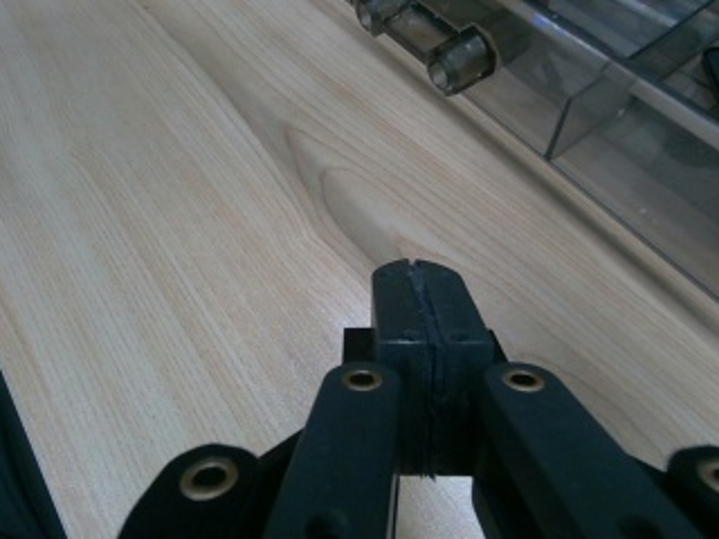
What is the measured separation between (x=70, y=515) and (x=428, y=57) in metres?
0.149

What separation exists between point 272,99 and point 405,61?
62 mm

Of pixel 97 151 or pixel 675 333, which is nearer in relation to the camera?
pixel 675 333

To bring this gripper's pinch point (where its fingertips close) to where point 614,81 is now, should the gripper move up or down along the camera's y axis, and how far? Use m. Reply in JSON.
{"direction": "up", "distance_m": 0.038}

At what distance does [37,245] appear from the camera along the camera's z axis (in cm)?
17.9

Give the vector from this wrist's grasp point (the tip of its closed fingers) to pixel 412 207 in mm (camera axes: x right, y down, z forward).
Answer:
(8, -29, 68)

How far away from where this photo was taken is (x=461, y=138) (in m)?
0.195

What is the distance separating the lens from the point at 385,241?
17.3 centimetres

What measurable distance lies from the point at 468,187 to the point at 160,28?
17.3 cm

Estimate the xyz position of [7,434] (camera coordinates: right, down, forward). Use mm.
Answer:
(-160, 76, 225)

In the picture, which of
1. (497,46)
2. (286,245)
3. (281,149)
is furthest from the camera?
(281,149)

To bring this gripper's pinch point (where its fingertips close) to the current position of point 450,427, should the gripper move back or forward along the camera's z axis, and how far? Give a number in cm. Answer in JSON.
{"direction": "back", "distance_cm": 3.3}

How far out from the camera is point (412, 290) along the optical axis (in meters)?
0.095

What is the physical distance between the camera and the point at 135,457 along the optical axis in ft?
0.464

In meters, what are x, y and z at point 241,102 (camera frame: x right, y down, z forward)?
(-0.051, -0.072, 0.211)

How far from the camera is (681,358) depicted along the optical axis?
0.485 ft

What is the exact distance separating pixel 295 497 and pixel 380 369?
27mm

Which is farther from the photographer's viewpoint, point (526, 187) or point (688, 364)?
point (526, 187)

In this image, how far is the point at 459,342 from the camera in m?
0.077

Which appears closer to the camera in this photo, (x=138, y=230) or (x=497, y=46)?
(x=497, y=46)

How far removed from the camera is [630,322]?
15.4 cm

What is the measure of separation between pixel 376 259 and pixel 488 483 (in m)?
0.106

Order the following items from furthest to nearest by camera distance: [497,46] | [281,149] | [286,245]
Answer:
[281,149]
[286,245]
[497,46]

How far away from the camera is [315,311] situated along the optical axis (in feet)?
0.529

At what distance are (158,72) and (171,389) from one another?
15.0 cm

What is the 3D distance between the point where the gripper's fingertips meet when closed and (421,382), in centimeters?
3.6

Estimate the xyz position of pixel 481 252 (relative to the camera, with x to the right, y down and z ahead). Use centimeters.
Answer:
(4.3, -0.6, 16.9)
